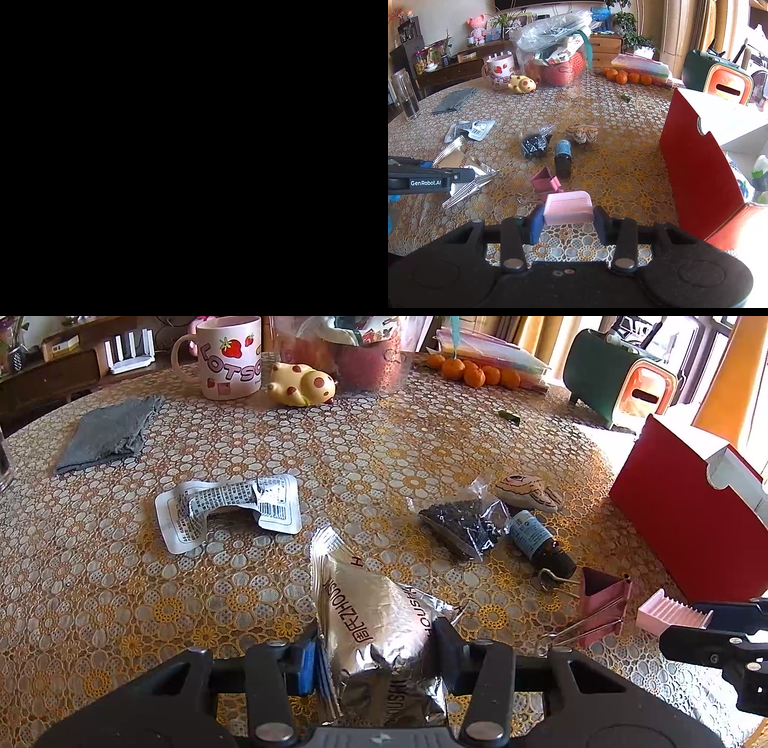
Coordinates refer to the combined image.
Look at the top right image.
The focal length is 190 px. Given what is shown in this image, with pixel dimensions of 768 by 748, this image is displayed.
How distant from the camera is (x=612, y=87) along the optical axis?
0.497m

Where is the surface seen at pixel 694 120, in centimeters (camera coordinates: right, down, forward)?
(14.1, -4.2, 19.4)

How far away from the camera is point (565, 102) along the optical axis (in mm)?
433

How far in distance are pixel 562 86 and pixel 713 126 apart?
1.274 feet

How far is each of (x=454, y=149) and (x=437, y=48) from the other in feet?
8.056

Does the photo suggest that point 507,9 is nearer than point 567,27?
No

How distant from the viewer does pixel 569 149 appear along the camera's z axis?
0.274 meters

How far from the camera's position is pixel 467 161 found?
0.715ft

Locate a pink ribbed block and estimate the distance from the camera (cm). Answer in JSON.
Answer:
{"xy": [567, 207], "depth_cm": 12.9}

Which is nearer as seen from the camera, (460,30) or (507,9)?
(507,9)

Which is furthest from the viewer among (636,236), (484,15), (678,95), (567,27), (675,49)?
(484,15)

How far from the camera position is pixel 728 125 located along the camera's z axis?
26.7cm

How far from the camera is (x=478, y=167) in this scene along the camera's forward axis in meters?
0.227

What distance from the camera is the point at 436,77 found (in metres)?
1.690

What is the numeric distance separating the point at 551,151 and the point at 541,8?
6.522 feet

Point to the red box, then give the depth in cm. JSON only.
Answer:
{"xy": [697, 167], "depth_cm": 18.0}

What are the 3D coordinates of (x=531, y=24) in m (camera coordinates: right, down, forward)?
(-0.120, -0.351, 0.410)

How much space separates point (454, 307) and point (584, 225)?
0.622ft

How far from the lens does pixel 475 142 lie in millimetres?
327
